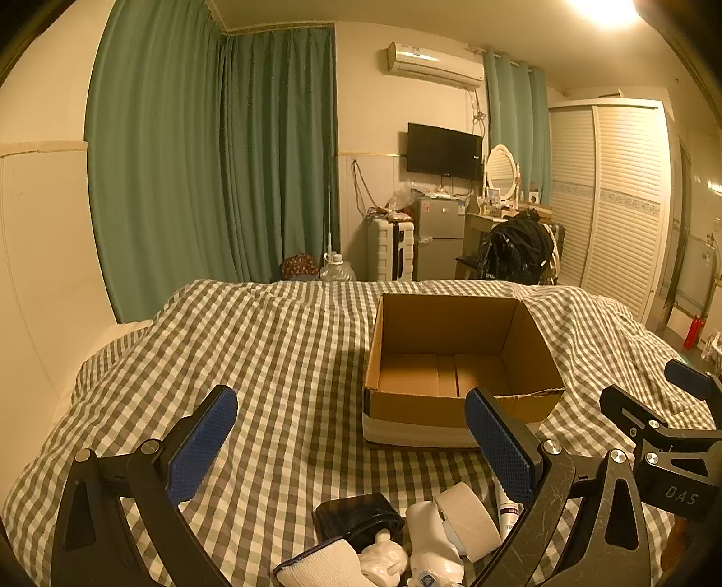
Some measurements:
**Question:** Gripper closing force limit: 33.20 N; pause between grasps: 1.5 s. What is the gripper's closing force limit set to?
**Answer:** 33.20 N

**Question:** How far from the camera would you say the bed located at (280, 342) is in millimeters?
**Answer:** It's 409mm away.

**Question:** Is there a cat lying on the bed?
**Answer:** No, there is no cat on the bed.

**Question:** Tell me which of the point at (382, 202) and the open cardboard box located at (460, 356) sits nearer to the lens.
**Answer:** Pretty sure it's the open cardboard box located at (460, 356).

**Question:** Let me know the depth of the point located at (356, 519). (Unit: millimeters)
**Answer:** Roughly 188mm from the viewpoint.

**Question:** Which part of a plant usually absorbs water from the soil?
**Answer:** The roots

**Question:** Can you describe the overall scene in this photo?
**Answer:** A bedroom is seen past black gripper fingers with blue pads, with a checkered bedspread filling much of the view. An open cardboard box sits on the bed, with several small items in front of it. In the background are green curtains, a wall-mounted TV, an air conditioner and a white louvered wardrobe.

